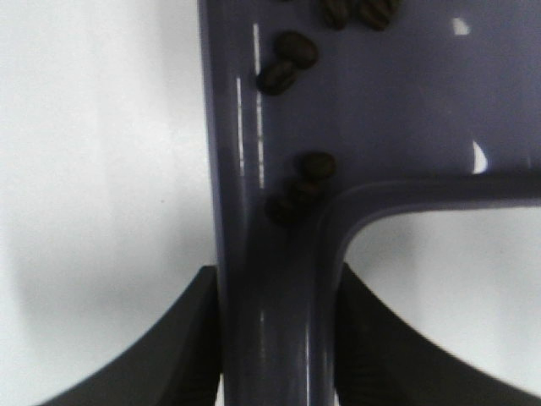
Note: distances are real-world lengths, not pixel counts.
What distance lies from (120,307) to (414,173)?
0.099 metres

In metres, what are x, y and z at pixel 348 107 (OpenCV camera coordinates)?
(0.023, -0.022, 0.122)

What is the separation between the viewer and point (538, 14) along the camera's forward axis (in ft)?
0.392

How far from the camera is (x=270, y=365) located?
5.10 inches

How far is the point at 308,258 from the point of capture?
5.04 inches

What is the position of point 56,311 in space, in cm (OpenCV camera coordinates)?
(-6.5, 3.9, 12.9)

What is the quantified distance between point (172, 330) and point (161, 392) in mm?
21

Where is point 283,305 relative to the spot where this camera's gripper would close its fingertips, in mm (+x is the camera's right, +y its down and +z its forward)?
(5, 5, 7)

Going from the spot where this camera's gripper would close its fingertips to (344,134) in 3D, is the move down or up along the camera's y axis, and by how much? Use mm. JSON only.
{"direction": "up", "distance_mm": 47}

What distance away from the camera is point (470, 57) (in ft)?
0.398

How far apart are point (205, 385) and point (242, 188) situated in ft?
0.172

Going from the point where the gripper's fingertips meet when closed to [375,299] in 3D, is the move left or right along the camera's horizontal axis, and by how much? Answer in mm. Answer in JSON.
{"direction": "right", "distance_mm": 24}

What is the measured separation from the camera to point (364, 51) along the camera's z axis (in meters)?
0.119

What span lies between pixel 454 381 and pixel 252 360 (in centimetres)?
7.5

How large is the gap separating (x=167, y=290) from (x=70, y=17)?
0.267 feet

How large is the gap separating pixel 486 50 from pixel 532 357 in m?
0.097

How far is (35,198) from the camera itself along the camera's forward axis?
0.403ft

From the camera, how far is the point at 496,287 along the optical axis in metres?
0.130

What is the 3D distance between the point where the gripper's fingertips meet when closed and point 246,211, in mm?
25

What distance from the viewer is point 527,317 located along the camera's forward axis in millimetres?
131

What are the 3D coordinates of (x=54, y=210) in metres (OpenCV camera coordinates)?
(-0.063, 0.008, 0.124)

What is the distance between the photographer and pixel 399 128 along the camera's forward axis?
4.89 inches
